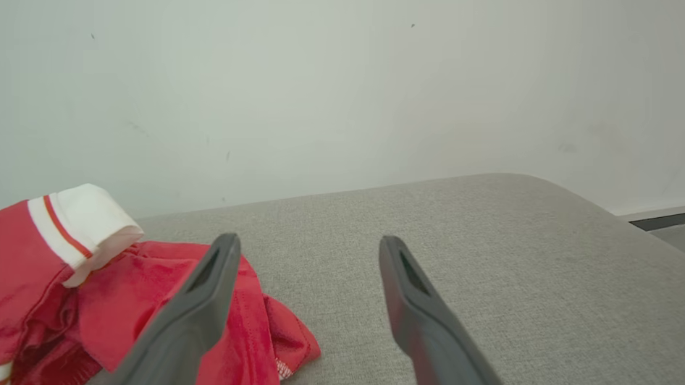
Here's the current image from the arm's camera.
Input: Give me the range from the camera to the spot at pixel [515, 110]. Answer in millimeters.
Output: The spot at pixel [515, 110] sits about 745 mm away.
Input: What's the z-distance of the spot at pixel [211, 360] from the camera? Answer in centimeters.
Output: Approximately 17.6 cm.
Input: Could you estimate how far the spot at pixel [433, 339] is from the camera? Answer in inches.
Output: Around 2.9 in.
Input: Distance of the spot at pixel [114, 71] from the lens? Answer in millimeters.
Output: It's roughly 609 mm from the lens.
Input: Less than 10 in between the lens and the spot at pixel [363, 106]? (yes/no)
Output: no
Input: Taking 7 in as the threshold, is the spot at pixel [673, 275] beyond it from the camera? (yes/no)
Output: yes
